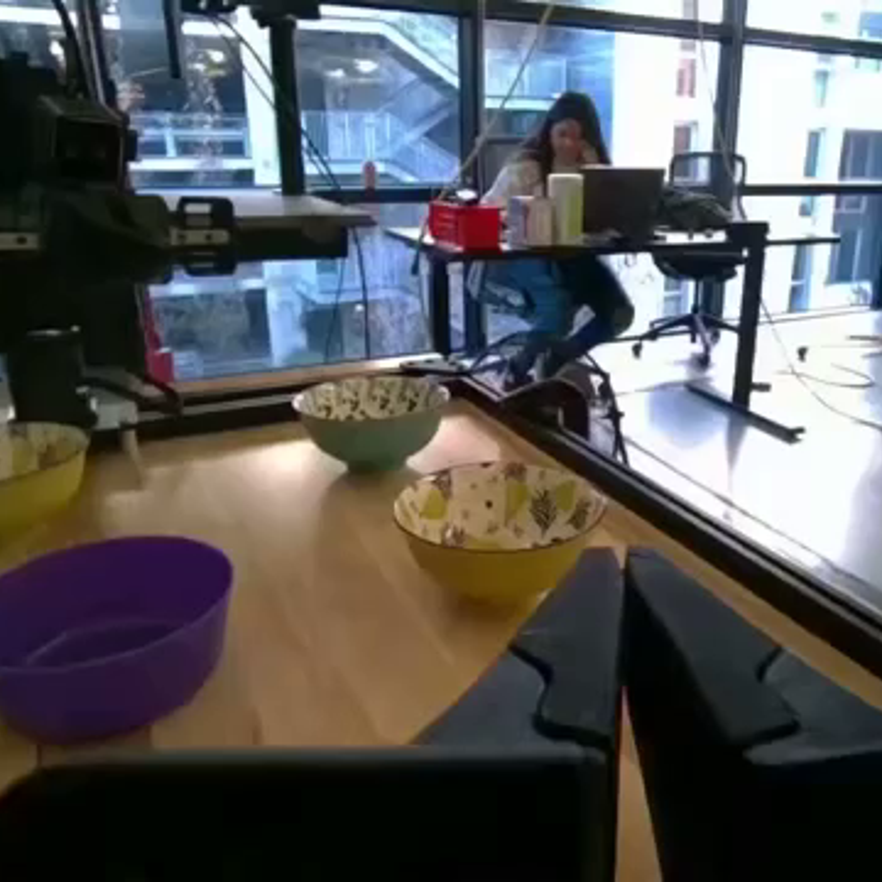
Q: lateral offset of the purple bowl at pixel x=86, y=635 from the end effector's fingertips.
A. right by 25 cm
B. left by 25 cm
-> B. left by 25 cm
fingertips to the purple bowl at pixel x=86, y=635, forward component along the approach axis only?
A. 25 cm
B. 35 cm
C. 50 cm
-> A. 25 cm
